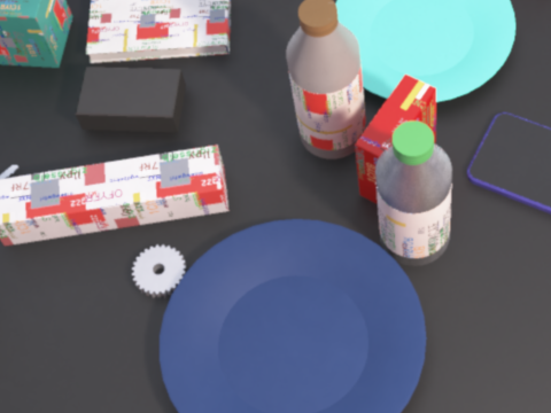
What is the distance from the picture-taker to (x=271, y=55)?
1105mm

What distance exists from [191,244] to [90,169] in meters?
0.108

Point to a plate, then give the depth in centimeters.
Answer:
(428, 24), 109.7 centimeters

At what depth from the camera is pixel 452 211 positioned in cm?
100.6

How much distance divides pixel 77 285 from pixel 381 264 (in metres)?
0.260

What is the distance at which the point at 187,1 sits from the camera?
112.8 cm

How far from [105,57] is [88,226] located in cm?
18.4

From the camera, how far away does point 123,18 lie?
1.126 m

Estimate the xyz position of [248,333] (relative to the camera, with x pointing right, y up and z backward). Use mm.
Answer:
(-22, -104, -969)

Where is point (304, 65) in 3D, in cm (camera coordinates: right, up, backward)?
(2.3, 11.1, -93.7)

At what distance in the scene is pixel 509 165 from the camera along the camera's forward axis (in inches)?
39.83

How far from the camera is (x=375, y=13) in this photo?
3.638 ft

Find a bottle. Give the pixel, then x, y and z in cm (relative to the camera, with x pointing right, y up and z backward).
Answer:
(326, 80), at (4.0, 9.9, -94.0)

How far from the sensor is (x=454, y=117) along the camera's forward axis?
1050mm

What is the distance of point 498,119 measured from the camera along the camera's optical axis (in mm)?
1035
